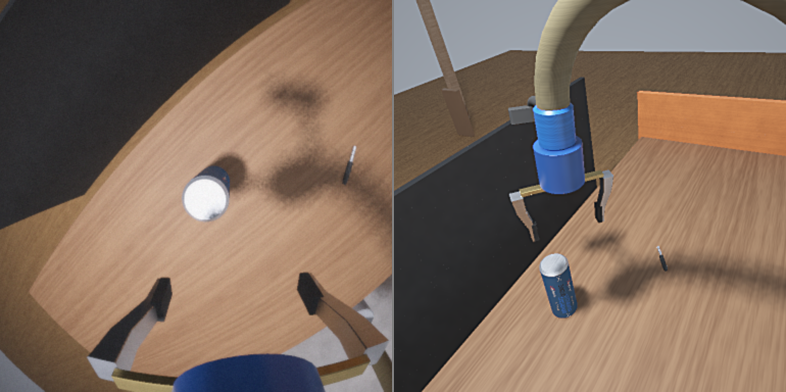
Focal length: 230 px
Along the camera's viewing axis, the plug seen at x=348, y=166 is 327 mm out.
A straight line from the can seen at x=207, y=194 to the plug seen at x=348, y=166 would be 265 mm long.
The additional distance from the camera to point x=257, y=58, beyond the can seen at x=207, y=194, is 75 mm.
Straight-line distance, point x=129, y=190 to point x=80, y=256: 210 mm.
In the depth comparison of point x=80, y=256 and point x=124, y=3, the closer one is point x=124, y=3.
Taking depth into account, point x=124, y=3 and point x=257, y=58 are 281 mm apart.
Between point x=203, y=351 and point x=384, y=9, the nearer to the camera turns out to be point x=384, y=9.
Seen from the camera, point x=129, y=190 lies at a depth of 404 mm.
